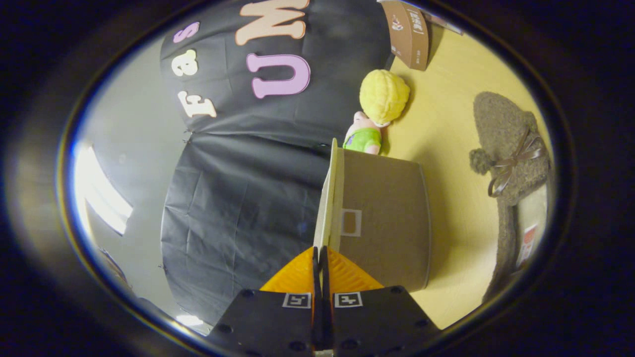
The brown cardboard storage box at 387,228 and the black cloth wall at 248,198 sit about 83.9cm from each other.
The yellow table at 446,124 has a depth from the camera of 20.0cm.
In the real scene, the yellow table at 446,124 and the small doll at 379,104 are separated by 16.8cm, point to point.
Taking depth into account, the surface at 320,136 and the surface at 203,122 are 91.0cm apart.
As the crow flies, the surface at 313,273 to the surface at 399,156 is 37.4cm.
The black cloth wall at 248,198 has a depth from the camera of 86.8cm.
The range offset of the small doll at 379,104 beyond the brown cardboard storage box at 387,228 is 11.3cm.
